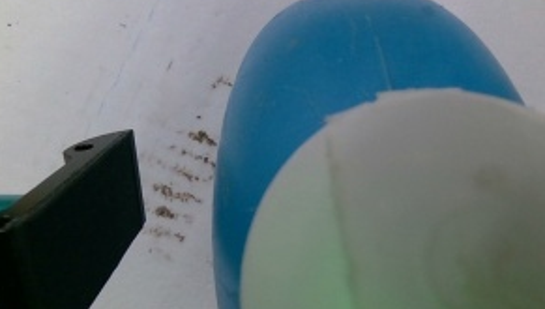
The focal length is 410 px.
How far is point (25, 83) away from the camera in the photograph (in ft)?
0.806

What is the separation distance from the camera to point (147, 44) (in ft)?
0.788

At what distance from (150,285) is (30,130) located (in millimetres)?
113

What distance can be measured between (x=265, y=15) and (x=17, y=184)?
17.0 cm

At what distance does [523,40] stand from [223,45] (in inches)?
6.68

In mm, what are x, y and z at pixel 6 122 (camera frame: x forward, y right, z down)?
(244, -154, -19)

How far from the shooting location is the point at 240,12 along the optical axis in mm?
236

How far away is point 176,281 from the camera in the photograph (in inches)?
8.77

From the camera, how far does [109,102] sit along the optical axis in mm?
238

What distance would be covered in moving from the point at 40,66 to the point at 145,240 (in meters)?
0.121

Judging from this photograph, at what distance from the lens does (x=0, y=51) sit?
250 millimetres

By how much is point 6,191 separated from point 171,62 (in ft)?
0.385

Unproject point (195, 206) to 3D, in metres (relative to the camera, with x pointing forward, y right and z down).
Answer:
(0.226, -0.041, 0.028)

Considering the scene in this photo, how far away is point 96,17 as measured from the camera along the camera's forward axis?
24.6 cm

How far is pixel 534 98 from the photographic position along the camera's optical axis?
212 mm

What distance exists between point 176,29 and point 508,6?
7.54 inches

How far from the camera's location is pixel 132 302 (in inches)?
8.81

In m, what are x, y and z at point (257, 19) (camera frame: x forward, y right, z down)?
(0.234, -0.008, -0.078)
